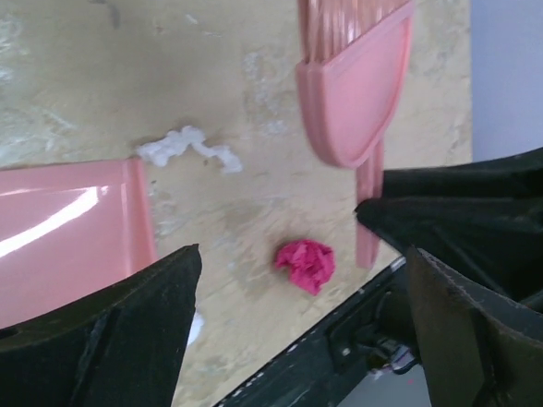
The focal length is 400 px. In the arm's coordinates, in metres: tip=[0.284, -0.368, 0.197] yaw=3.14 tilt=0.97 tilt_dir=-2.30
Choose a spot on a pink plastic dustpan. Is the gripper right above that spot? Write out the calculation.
Pink plastic dustpan: at (39, 232)
Spot straight below the gripper: (129, 189)
Offset right in the picture ≈ -0.054 m
Offset up in the picture ≈ -0.021 m
Picture right, in the arm's axes = (cos(yaw), sin(yaw)) = (cos(3.14), sin(3.14)) = (-1.000, 0.002)
Picture up, in the arm's axes = (-sin(yaw), cos(yaw)) = (-0.002, -1.000)
Move = offset right × picture right + offset up × picture up = -0.054 × (-1.000, 0.002) + (-0.021) × (-0.002, -1.000) = (0.054, 0.021) m
New position = tip + move = (0.284, -0.368) + (0.054, 0.021) = (0.338, -0.347) m
Length of the move = √(0.054² + 0.021²) = 0.058 m
Lined up (within 0.02 m)? 0.058 ≥ 0.02, so no
